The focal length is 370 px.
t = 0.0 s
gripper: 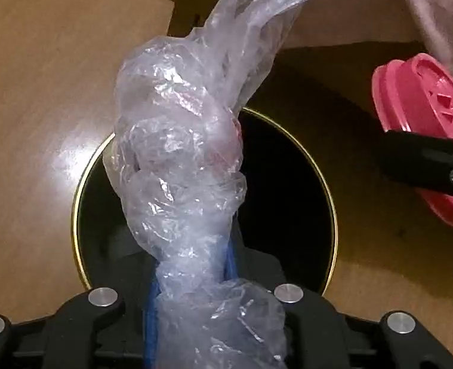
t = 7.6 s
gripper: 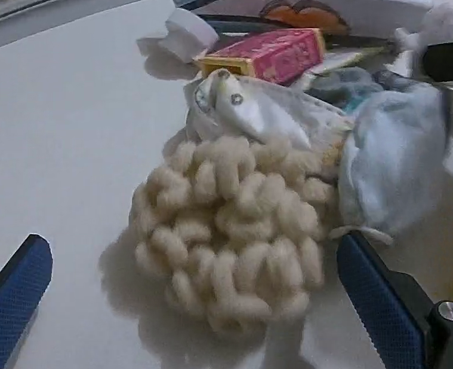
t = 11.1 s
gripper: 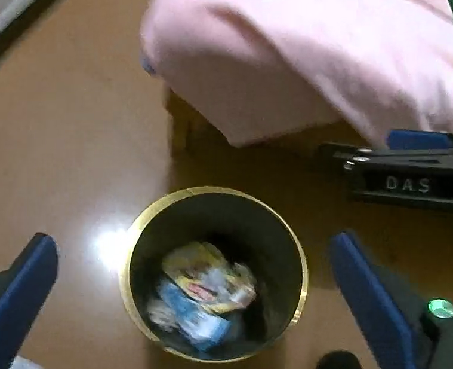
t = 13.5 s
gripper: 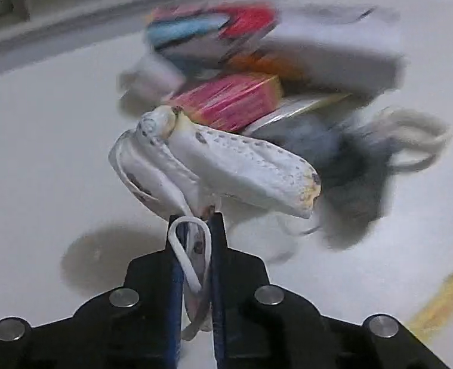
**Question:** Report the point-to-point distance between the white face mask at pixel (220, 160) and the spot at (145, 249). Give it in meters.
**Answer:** roughly 0.07 m

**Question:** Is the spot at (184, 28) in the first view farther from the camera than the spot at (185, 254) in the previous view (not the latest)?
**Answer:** no

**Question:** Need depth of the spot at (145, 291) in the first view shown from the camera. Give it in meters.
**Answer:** roughly 0.08 m

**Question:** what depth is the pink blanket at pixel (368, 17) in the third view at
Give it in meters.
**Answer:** roughly 0.51 m

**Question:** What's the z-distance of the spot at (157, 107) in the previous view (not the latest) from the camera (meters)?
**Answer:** roughly 0.87 m

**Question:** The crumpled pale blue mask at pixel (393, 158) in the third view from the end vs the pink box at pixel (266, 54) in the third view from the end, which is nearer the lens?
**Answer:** the crumpled pale blue mask

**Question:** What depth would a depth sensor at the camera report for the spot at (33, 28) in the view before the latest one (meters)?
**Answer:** roughly 0.93 m

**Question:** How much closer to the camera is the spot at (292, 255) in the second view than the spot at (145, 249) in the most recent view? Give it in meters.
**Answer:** 0.06 m

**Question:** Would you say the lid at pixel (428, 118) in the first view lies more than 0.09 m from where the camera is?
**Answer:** yes

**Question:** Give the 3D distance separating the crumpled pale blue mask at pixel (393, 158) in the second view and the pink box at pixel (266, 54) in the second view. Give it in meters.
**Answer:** roughly 0.07 m

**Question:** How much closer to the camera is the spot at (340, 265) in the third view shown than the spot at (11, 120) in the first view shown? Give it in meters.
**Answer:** 0.38 m

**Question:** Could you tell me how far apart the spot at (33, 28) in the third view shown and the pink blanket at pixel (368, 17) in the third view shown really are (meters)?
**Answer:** roughly 0.94 m

